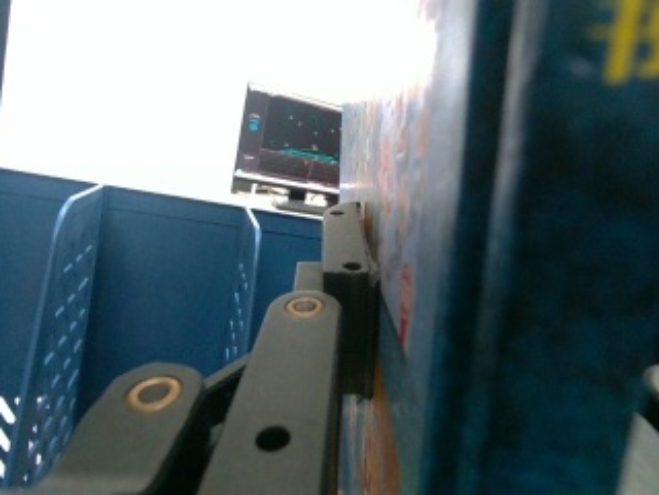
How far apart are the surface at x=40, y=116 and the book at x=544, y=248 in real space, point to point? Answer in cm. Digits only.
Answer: 147
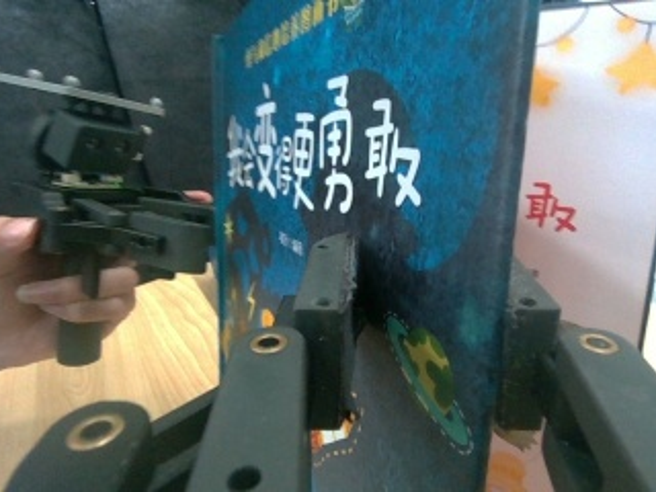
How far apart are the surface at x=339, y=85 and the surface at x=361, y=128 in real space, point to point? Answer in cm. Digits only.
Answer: 2
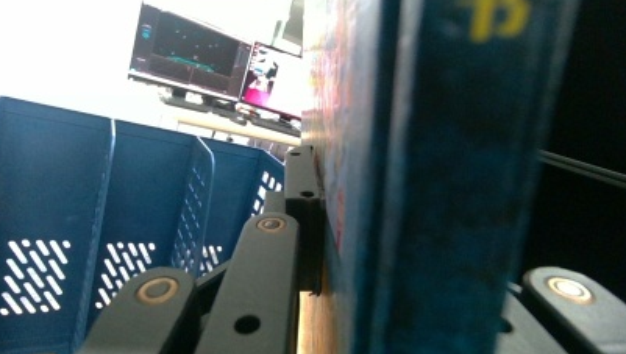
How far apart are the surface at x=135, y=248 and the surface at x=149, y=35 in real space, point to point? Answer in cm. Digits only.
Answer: 141
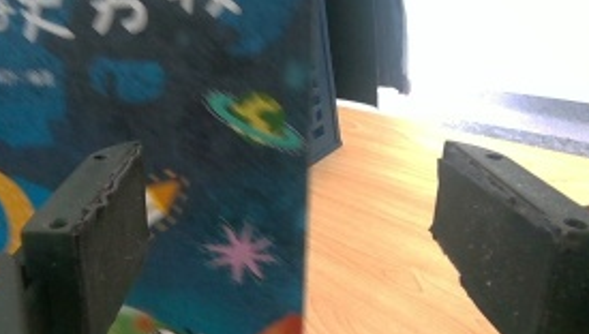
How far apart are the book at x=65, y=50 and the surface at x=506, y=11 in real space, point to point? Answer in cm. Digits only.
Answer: 182
